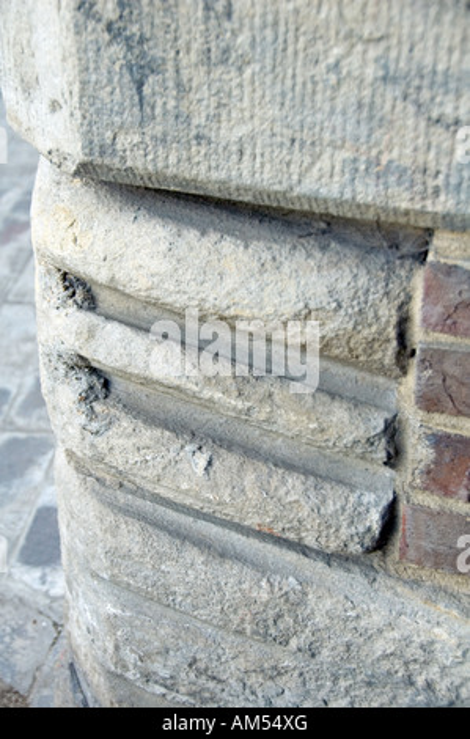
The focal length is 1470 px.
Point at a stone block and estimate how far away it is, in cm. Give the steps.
Pixel: (231, 266)
Edges: (33, 222), (407, 304)
Size in the image = √((407 − 33)² + (304 − 222)²) = 383 px
True size ≈ 33.0 cm
Depth = focal length × true size / size in the image = 1470 × 33.0 / 383 = 126.7 cm
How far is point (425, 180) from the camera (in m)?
1.13
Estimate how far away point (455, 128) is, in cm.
110.4
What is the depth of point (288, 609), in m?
1.42
